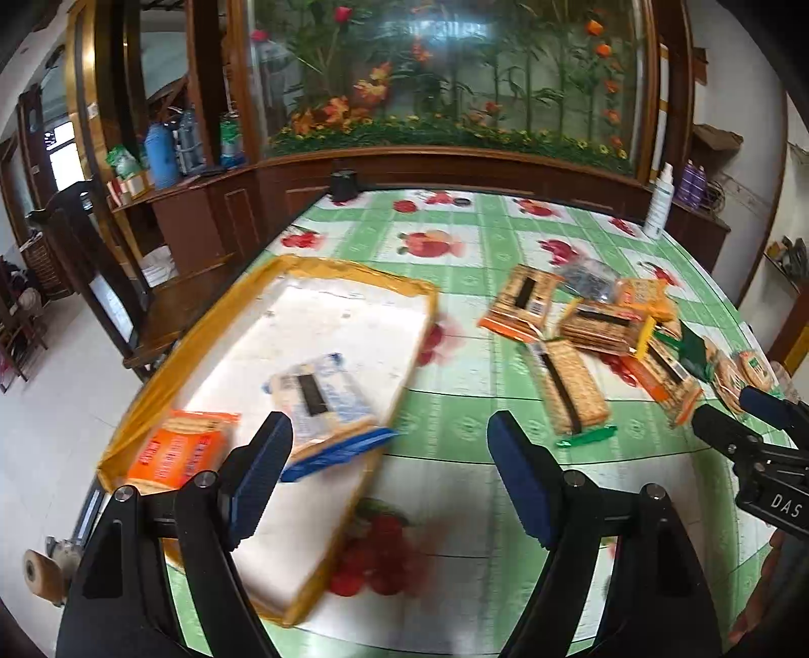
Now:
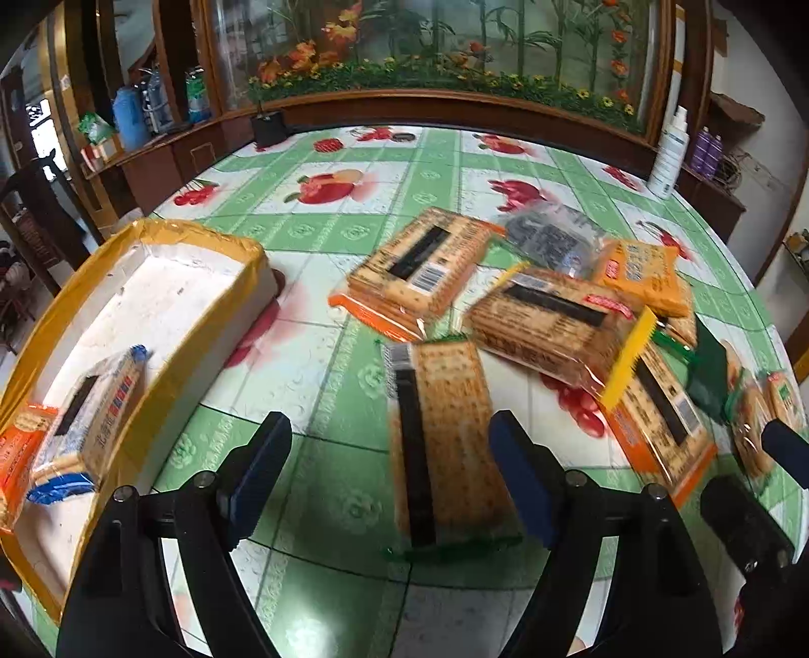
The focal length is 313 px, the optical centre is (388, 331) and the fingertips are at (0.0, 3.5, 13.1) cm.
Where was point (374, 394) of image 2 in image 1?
[523, 372]
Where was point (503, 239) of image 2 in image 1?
[562, 284]
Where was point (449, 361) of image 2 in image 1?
[561, 349]
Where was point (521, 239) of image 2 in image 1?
[574, 284]
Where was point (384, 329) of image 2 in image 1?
[517, 337]
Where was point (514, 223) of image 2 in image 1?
[567, 273]
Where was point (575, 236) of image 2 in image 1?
[605, 280]
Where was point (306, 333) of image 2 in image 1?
[470, 343]
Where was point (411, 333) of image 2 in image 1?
[533, 338]
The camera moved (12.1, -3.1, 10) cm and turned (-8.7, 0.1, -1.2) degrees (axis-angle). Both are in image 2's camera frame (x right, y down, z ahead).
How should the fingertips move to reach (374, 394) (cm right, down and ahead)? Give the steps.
Match in image 1: (523, 372)
Lens distortion: too large to triangulate
Depth by eye ≈ 15.1 cm
Right of the camera = (x − centre x) × depth / focal length = (374 − 388) × 15.1 / 313 = -0.7 cm
Down from the camera = (y − centre y) × depth / focal length = (394 − 331) × 15.1 / 313 = 3.0 cm
From the fingertips = (right, down, depth) − fingertips = (-0.7, 3.0, 15.1) − (0.0, 3.5, 13.1) = (-0.7, -0.5, 2.0) cm
Would the fingertips close on that exact spot? no
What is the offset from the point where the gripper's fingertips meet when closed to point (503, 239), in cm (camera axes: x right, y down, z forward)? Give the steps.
Match in image 1: (562, 284)
Lens distortion: too large to triangulate
Depth by eye ≈ 21.3 cm
Right of the camera ≈ 8.5 cm
Down from the camera ≈ -6.8 cm
From the fingertips = (right, down, depth) − fingertips = (8.5, -6.8, 21.3) − (0.0, 3.5, 13.1) = (8.5, -10.3, 8.2) cm
Would the fingertips close on that exact spot? no
